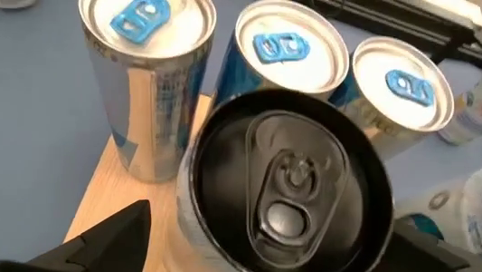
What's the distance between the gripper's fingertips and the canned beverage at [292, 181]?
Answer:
About 3.3 centimeters.
